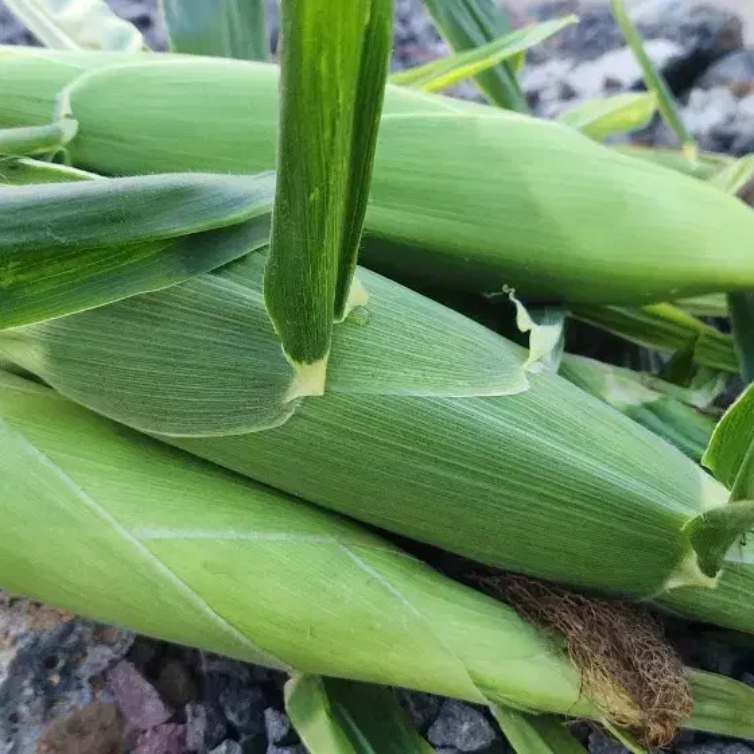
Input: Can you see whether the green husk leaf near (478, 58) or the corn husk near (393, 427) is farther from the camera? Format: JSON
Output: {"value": "green husk leaf"}
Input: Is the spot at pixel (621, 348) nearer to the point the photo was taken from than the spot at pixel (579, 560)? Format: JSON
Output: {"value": false}
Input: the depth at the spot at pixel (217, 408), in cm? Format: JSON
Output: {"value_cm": 32.1}
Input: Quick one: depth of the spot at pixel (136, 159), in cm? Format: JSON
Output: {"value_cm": 36.6}
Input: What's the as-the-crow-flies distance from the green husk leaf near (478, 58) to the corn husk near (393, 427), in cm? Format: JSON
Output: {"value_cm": 17.9}
